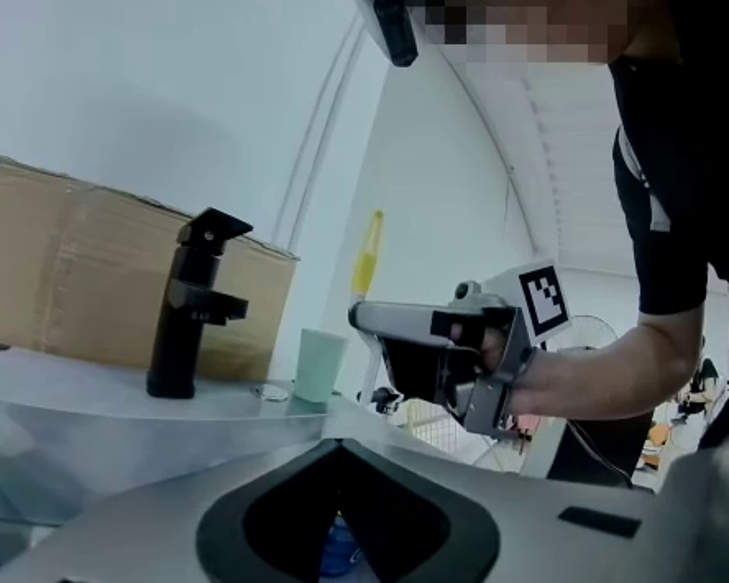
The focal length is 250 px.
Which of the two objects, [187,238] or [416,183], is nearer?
[187,238]

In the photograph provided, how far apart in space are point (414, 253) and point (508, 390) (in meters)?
0.849

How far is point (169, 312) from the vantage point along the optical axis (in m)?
0.192

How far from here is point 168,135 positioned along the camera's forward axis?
25.7 centimetres

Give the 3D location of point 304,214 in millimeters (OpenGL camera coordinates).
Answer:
(-99, 132, -403)

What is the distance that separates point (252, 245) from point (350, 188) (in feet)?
0.716

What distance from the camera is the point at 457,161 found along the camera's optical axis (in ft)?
3.785

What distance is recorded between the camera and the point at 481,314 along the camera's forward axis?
0.179 metres

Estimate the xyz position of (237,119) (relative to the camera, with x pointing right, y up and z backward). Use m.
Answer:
(-0.189, 0.274, -0.317)

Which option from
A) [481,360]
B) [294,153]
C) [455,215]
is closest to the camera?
[481,360]

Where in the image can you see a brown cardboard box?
(56,273)

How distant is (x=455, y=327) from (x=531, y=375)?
80 millimetres

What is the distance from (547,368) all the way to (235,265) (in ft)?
1.224

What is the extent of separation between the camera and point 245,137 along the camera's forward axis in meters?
0.332

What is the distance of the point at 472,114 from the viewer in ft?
4.093

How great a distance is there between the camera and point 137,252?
0.736 feet

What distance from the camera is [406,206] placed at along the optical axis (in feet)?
3.036

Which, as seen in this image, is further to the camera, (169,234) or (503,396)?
(169,234)
